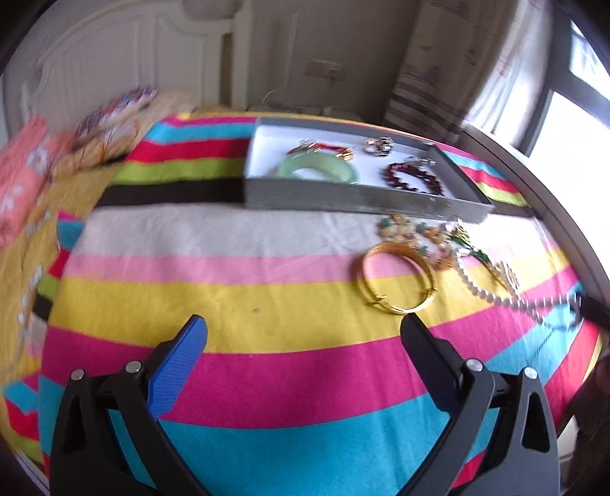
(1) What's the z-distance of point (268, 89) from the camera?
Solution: ~0.869 meters
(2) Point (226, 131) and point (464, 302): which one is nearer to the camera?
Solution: Point (464, 302)
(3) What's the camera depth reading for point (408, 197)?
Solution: ~0.199 meters
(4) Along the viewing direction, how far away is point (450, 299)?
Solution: ~0.160 meters
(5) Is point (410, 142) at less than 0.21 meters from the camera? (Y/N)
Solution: N
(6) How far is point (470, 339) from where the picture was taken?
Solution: ~0.138 meters
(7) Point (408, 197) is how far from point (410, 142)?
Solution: ~0.193 meters
